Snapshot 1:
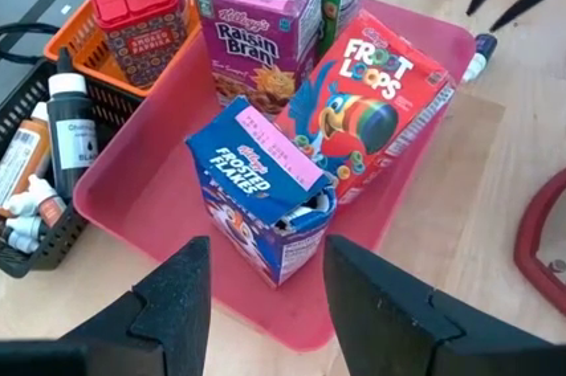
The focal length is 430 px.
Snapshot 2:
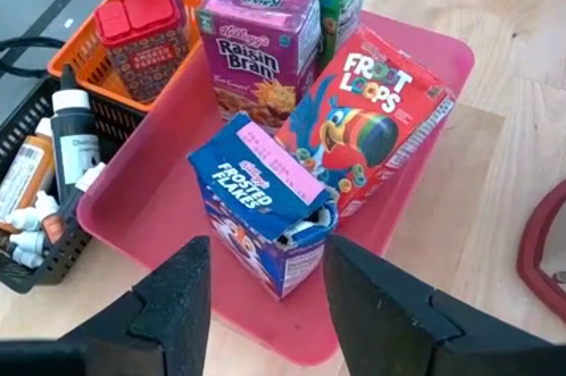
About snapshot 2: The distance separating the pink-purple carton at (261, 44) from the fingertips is 8 inches.
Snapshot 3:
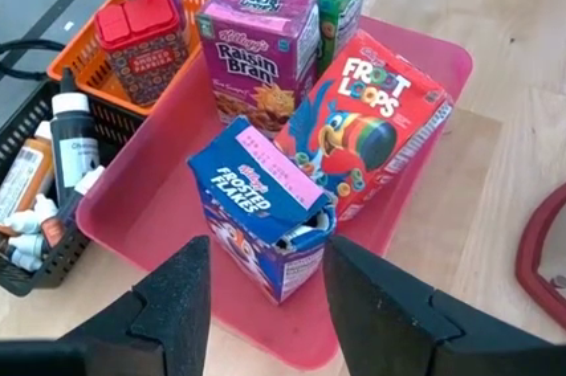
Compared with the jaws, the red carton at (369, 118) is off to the right.
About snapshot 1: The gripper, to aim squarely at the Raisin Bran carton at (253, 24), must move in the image up.
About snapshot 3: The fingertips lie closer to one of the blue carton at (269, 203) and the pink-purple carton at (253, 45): the blue carton.
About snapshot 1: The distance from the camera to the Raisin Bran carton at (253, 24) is 11 inches.
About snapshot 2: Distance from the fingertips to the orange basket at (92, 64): 13 inches.
